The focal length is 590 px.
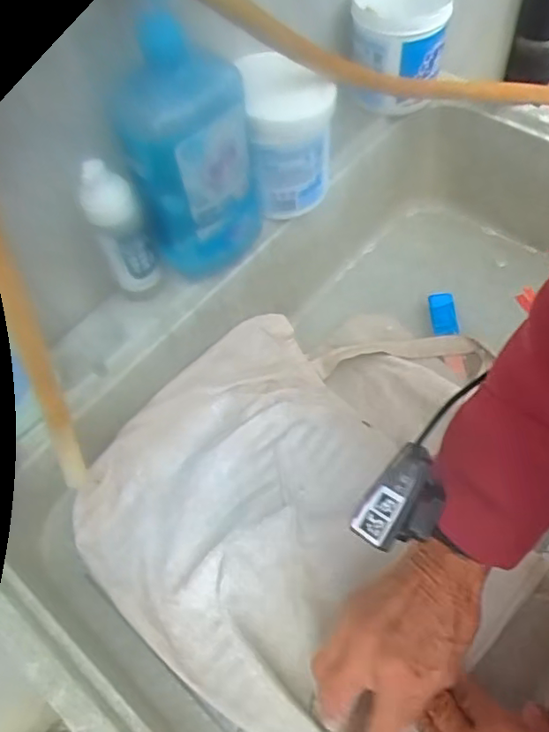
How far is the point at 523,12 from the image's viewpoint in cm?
106.8

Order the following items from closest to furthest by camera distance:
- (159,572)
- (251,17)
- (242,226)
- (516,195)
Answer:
(251,17)
(159,572)
(242,226)
(516,195)

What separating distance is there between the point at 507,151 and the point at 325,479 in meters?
0.513

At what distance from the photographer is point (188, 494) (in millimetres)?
577

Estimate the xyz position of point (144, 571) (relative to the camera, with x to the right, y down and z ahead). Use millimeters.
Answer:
(-120, 189, 540)

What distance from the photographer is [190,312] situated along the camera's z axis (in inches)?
24.43

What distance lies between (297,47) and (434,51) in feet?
0.860

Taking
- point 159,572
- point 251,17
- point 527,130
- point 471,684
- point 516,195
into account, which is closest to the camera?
point 471,684

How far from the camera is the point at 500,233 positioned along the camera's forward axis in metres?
0.858

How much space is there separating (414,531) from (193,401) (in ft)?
1.026

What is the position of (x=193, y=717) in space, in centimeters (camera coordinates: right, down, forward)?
(-6.5, 28.3, 47.2)

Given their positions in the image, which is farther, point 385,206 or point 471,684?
point 385,206

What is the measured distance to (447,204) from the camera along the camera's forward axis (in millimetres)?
867

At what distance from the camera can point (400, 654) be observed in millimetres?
367

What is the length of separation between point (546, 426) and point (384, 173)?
566mm

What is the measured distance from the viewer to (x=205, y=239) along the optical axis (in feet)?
1.873

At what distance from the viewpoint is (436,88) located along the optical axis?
663 millimetres

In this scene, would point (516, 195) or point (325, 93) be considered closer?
point (325, 93)

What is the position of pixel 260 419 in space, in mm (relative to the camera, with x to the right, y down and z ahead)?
(-15, 57, 625)

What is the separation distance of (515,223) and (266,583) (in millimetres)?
625

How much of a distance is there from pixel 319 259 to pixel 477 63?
685 millimetres

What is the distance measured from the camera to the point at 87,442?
22.75 inches

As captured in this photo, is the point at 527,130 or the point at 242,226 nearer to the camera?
the point at 242,226
